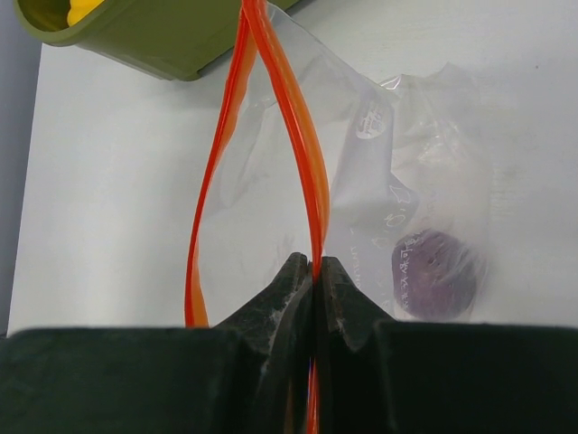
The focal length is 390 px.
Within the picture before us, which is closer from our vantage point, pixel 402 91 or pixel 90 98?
pixel 402 91

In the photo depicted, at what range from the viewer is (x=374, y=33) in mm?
403

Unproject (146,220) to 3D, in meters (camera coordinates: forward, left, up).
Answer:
(0.524, 0.184, -0.004)

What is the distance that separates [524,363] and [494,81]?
388 mm

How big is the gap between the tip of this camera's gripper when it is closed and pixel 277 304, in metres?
0.054

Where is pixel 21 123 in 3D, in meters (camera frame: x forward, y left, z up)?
(0.659, 0.430, 0.151)

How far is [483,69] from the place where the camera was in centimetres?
35.3

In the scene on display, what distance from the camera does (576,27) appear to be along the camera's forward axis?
32.1cm

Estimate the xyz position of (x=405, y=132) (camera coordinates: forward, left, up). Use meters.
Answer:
(0.374, -0.115, 0.083)

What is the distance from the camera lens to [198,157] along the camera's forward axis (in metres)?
0.493

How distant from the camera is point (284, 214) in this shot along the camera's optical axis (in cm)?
42.9

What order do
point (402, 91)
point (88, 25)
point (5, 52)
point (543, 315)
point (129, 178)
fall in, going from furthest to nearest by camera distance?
point (5, 52)
point (129, 178)
point (402, 91)
point (88, 25)
point (543, 315)

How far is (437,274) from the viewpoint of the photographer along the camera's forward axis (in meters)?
0.349

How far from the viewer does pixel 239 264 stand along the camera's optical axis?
0.450 meters

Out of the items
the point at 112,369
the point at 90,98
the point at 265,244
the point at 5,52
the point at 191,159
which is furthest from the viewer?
the point at 5,52

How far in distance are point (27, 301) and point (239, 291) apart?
1.247 ft

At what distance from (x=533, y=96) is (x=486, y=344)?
15.09 inches

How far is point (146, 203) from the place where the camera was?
526mm

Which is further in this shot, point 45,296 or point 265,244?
point 45,296

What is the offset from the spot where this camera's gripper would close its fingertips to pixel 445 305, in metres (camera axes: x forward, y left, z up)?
(0.195, -0.133, -0.063)

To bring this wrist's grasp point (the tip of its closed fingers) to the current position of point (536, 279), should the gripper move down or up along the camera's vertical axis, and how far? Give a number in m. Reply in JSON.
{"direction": "down", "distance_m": 0.037}

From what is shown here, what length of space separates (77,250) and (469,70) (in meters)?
0.555

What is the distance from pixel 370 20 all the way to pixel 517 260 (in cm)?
28.4

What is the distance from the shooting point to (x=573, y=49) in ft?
1.054

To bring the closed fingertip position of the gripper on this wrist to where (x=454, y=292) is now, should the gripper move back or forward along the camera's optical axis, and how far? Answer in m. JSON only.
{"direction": "forward", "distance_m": 0.194}

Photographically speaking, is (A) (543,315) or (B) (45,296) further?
(B) (45,296)

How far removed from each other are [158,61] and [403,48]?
259 mm
